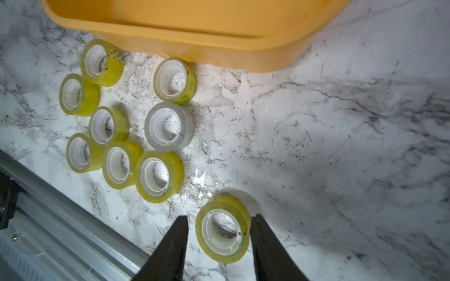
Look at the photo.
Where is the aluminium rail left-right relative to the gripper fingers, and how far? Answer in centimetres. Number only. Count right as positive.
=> -22.2
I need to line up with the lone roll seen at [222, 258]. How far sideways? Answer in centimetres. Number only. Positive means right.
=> 0.1
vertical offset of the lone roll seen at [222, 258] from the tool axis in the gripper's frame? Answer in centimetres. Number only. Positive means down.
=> 5.6
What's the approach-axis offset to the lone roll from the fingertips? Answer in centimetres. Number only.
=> 1.4
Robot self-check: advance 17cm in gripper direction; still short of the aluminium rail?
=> No.
